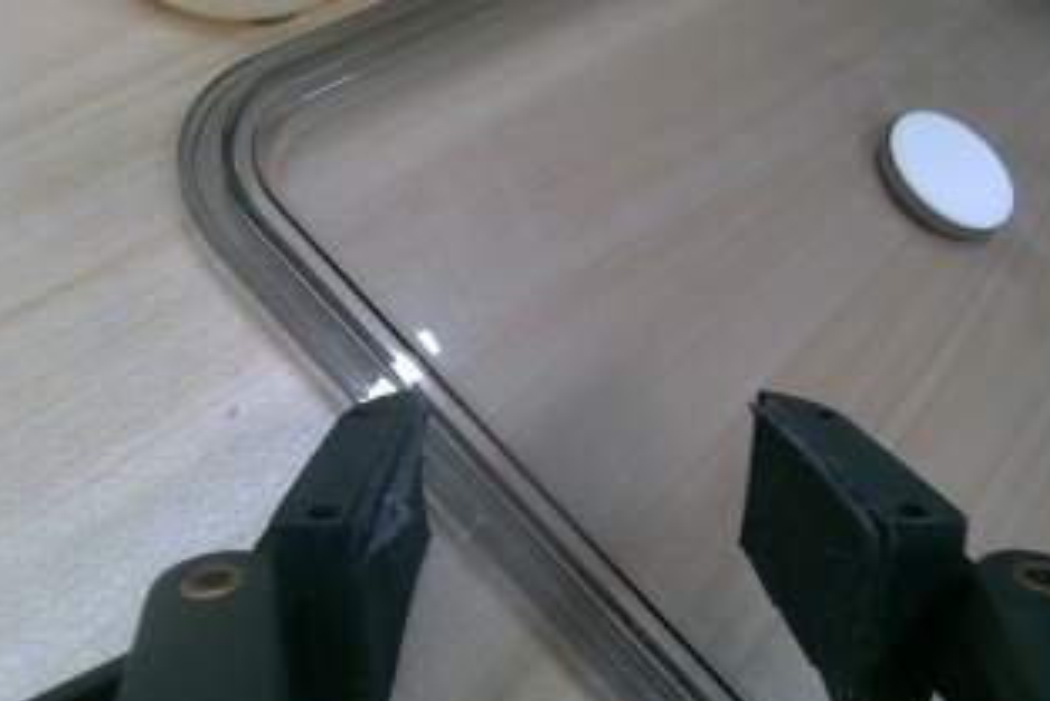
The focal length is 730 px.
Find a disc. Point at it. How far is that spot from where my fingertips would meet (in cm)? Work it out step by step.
Where the fingertips would meet: pixel (579, 451), depth ≈ 11.4 cm
Disc: pixel (951, 169), depth ≈ 17.9 cm
Forward = object depth - fingertip depth = 17.9 - 11.4 = 6.5 cm
Right of the fingertips ≈ 9.8 cm
Down from the fingertips ≈ -6.5 cm
Distance = √(forward² + right² + down²) = √(6.5² + 9.8² + (-6.5)²) = 13.4 cm
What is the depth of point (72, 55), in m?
0.13
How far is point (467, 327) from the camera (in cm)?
12.9
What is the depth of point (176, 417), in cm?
10.8
